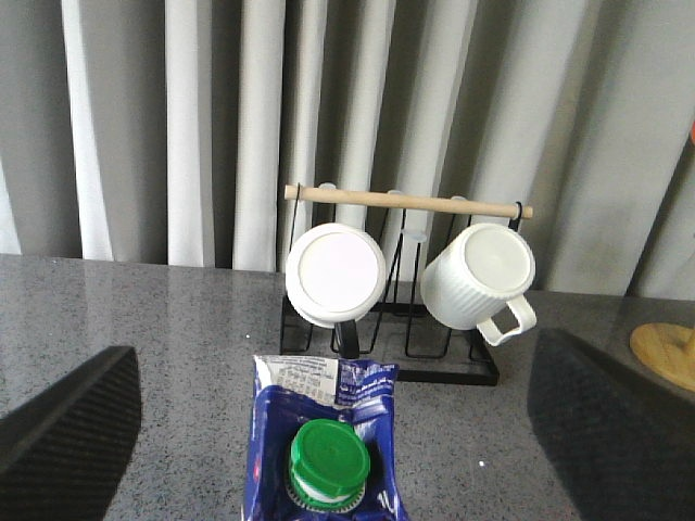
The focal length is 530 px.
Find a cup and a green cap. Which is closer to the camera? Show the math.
Cup: at (483, 271), depth ≈ 47.2 cm
Green cap: at (329, 456), depth ≈ 20.0 cm
Depths: 20.0 < 47.2
Closer to the camera: green cap
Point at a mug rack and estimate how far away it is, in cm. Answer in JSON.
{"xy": [447, 355], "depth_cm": 58.2}
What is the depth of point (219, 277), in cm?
68.3
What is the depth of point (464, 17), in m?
0.575
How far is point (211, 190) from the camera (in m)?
0.664
